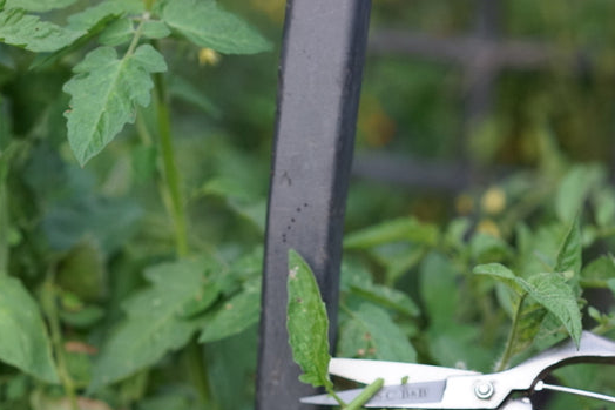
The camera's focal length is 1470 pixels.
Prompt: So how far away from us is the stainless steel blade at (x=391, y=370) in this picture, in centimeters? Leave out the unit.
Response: 56.3

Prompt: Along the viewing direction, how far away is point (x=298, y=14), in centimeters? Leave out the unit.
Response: 54.5

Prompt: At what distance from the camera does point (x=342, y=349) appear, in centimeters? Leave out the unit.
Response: 59.6

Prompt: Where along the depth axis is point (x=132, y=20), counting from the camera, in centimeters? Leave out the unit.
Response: 57.3

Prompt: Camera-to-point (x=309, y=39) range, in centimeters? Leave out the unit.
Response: 54.5

